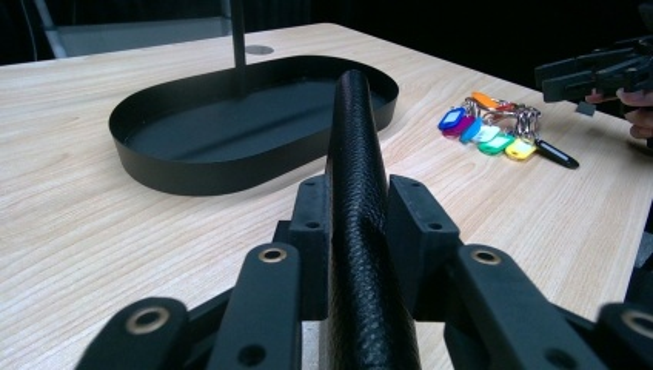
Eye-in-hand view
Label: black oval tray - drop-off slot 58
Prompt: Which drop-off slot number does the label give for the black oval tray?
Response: Slot 58

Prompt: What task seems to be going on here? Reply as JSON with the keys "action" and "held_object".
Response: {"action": "holding or moving an object near a tray", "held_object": "black textured cylinder"}

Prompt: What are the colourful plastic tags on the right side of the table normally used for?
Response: They are normally used to label keys so they can be told apart.

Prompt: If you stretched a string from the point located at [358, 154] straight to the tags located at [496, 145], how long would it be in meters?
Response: Approximately 0.233 m

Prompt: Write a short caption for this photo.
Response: A robot gripper holds a dark textured cylinder over a wooden table with a black oval tray and a bunch of colourful key tags.

